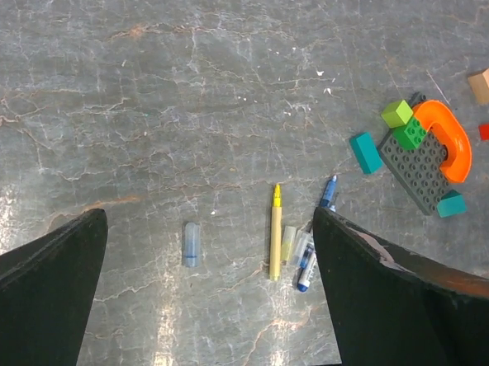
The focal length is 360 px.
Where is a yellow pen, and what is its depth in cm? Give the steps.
Location: (276, 232)
Endpoints: (274, 280), (276, 184)
Size in the image = sqrt((276 - 274)^2 + (280 - 184)^2) = 96 px
Actual size: about 10.4 cm
Depth = focal length * actual size / size in the image = 360 * 10.4 / 96 = 39.0 cm
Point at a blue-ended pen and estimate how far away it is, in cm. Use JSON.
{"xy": [306, 276], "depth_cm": 40.1}
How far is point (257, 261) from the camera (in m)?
0.387
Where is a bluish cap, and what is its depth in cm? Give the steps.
Location: (190, 245)
Endpoints: (192, 222), (192, 266)
Size in the image = 266 - 222 = 44 px
Actual size: about 4.3 cm
Depth = focal length * actual size / size in the image = 360 * 4.3 / 44 = 35.2 cm
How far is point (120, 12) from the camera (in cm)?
35.3
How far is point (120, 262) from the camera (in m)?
0.330
